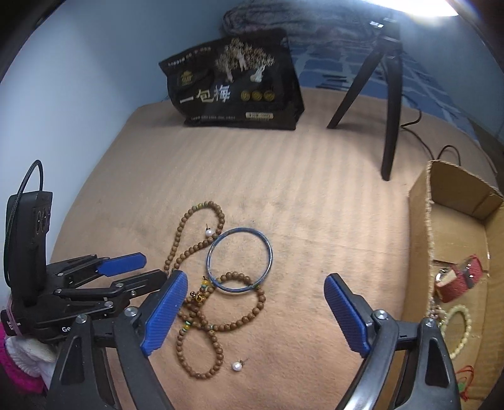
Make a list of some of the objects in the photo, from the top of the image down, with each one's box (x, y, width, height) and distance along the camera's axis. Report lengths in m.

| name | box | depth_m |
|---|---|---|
| black snack bag | [159, 29, 145, 101] | 0.236 |
| brown wooden bead necklace | [164, 201, 102, 178] | 0.173 |
| pearl earring | [232, 358, 17, 14] | 0.141 |

